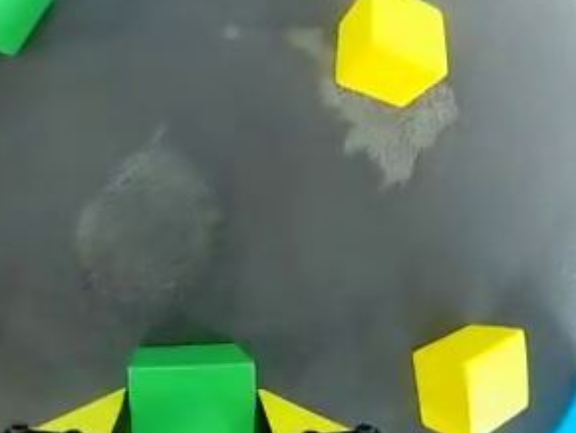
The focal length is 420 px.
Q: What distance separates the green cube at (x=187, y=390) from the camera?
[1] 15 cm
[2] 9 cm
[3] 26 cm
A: [2] 9 cm
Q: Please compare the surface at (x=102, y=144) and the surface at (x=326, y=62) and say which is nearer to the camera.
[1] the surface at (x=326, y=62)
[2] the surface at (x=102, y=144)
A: [2] the surface at (x=102, y=144)
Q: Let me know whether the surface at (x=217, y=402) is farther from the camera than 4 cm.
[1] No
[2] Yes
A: [2] Yes
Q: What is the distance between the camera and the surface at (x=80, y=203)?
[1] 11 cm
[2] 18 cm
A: [1] 11 cm
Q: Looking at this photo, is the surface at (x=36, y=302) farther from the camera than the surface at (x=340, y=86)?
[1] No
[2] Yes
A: [1] No
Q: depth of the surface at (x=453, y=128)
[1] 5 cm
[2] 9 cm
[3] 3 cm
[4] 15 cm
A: [4] 15 cm
